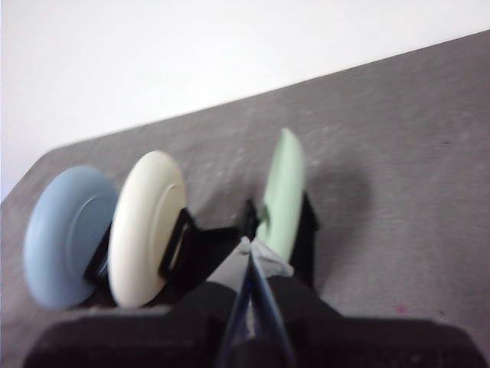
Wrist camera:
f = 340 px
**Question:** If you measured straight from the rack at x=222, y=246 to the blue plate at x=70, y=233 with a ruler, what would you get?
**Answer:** 0.202 metres

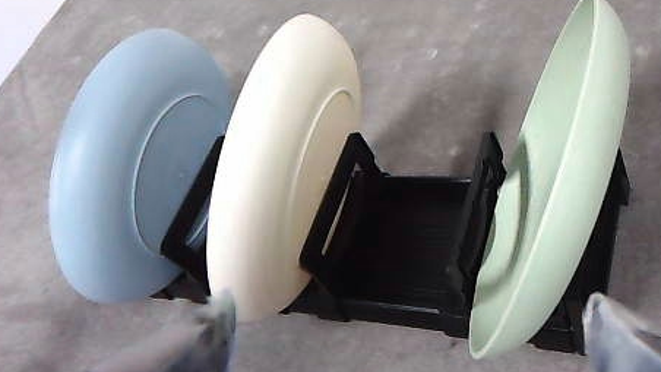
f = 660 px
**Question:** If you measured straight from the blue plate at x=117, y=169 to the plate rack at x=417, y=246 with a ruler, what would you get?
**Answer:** 0.205 metres

